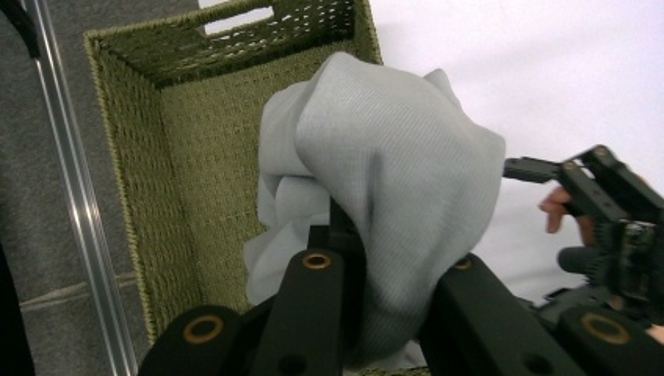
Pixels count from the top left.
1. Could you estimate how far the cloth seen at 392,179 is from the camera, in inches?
Approximately 2.8 in.
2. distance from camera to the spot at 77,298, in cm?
110.3 cm from the camera.
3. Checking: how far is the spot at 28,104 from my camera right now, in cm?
Roughly 111.1 cm.
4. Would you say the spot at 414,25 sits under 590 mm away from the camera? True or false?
true
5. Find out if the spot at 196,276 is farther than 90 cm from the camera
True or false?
false
